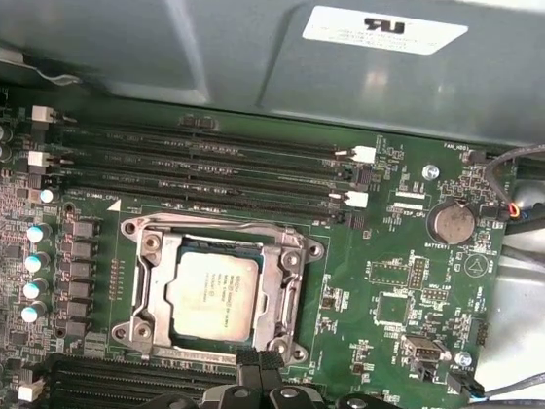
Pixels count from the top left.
[request] If a person described the metal-framed socket as being to the left of the coin battery at <455, 221> here, did they make an error?
[A] no
[B] yes
[reply] [A] no
[request] Someone named the side of the coin battery at <455, 221> that the metal-framed socket is on and got it right. Which side did they name, right or left?
[A] right
[B] left
[reply] [B] left
[request] If you convert top-origin pixel y to y-up coordinates using y' = height - y, which has the larger y', the coin battery at <455, 221> or the cpu?
[A] the cpu
[B] the coin battery
[reply] [B] the coin battery
[request] If y counts upward from the bottom of the image, does min(y of the cpu, y of the coin battery at <455, 221>) equal the y of the cpu?
[A] yes
[B] no
[reply] [A] yes
